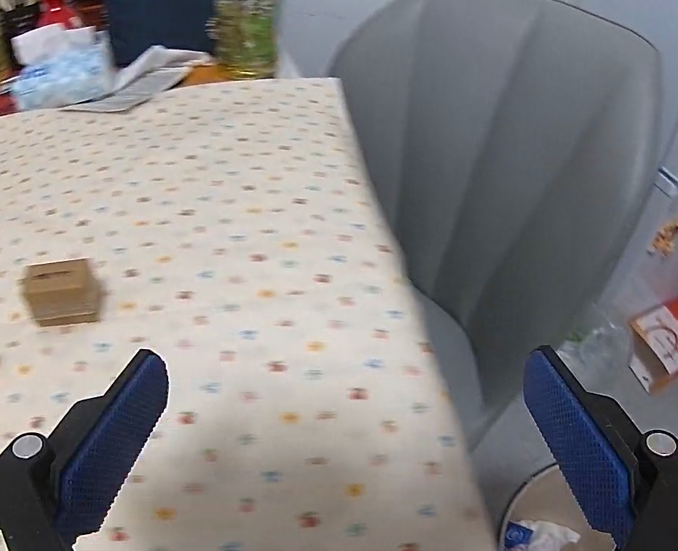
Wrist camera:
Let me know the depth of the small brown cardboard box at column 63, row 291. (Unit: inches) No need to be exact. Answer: Approx. 9 inches.
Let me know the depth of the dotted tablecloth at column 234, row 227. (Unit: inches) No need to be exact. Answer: Approx. 13 inches.
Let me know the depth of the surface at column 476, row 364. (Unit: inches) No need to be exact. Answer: Approx. 23 inches.
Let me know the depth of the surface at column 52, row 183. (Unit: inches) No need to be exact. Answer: Approx. 14 inches.
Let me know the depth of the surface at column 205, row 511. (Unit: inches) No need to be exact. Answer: Approx. 7 inches.
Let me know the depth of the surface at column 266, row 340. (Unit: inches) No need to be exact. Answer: Approx. 10 inches.
